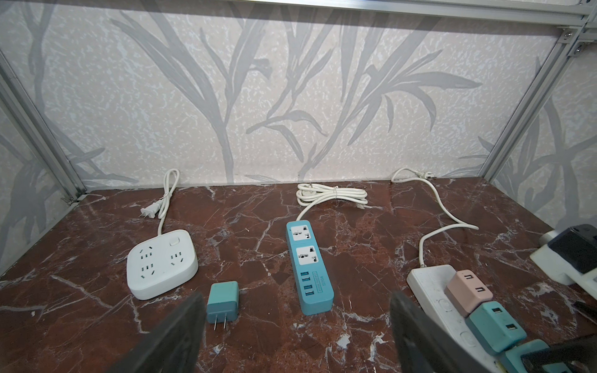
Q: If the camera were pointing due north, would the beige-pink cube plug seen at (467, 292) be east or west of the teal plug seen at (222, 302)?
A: east
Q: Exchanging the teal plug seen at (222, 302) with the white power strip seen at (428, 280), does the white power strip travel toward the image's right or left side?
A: left
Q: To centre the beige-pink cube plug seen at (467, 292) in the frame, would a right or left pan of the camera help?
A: right
